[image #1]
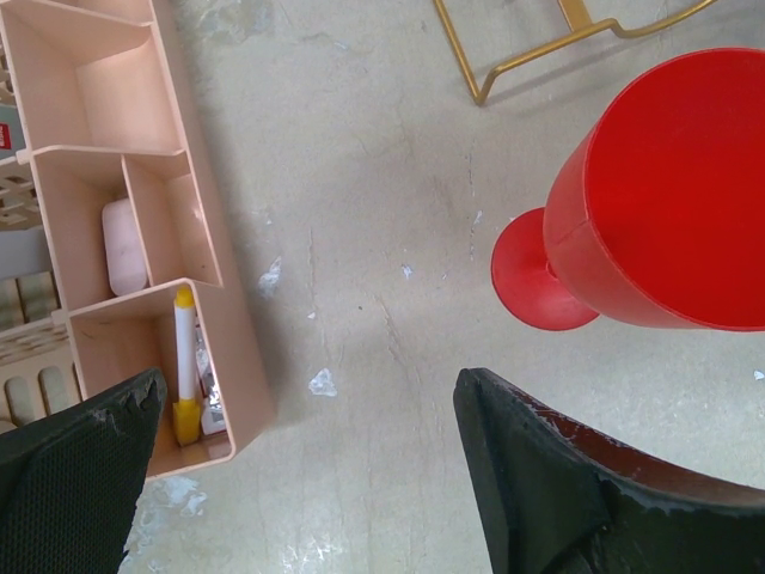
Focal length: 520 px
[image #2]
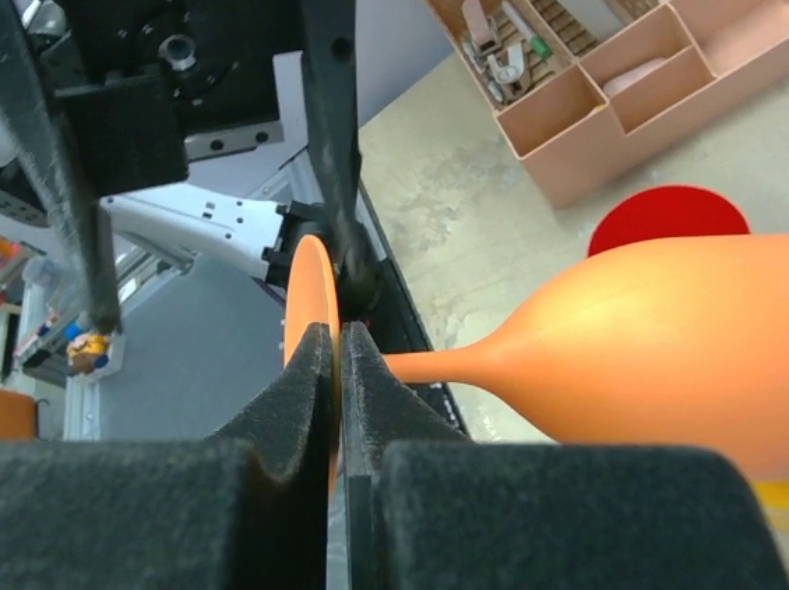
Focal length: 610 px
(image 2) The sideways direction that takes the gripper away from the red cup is left.
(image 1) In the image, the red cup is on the right.
